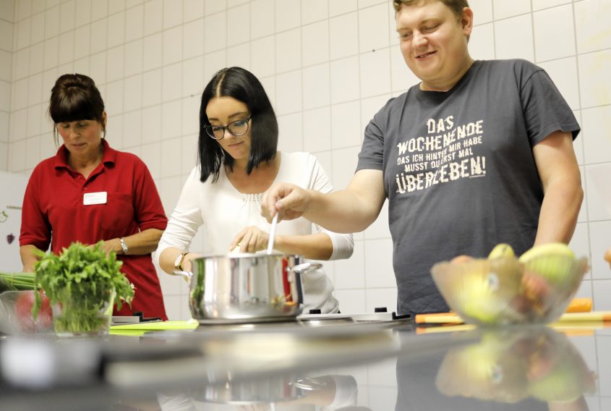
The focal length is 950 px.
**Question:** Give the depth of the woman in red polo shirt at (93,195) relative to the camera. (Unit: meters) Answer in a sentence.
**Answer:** The distance from the camera to the woman in red polo shirt at (93,195) is 3.41 m.

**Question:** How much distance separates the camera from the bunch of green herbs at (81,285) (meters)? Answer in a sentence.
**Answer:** The bunch of green herbs at (81,285) sits 1.86 m from the camera.

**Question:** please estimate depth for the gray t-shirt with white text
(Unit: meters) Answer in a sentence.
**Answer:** The gray t-shirt with white text is at a depth of 2.34 m.

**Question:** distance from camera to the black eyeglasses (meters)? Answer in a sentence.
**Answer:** In this image, the depth of the black eyeglasses is roughly 2.86 m.

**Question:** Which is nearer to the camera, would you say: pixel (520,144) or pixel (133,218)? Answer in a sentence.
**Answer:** Comparing how far pixel (520,144) and pixel (133,218) are from the camera, the nearer is pixel (520,144).

